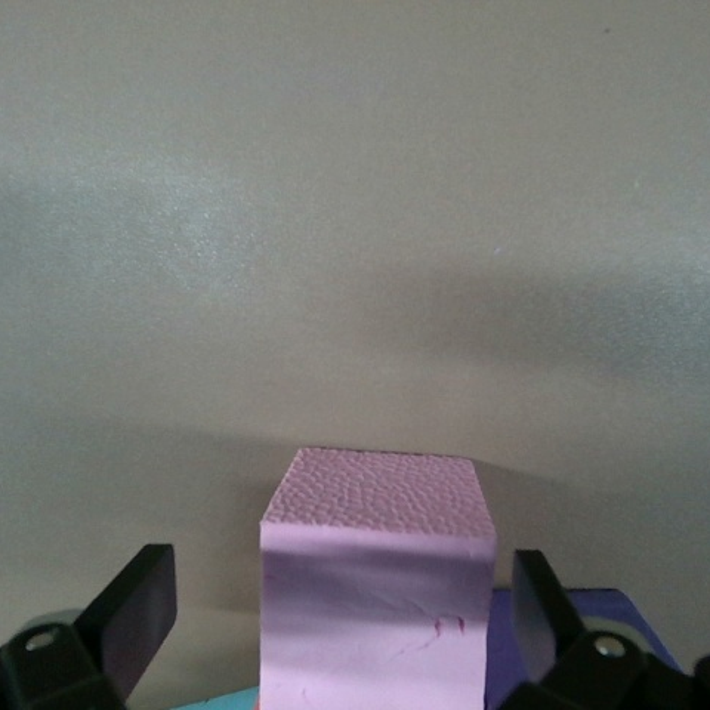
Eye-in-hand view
My fingers vs the pink cube seen at [373, 593]: how far apart, left to right? Reply in plain English.
The lateral move that lines the hand up with the pink cube seen at [373, 593] is 9 mm to the right.
depth of the pink cube seen at [373, 593]
Reply in plain English.
Along the camera's viewing axis, the pink cube seen at [373, 593] is 144 mm out.
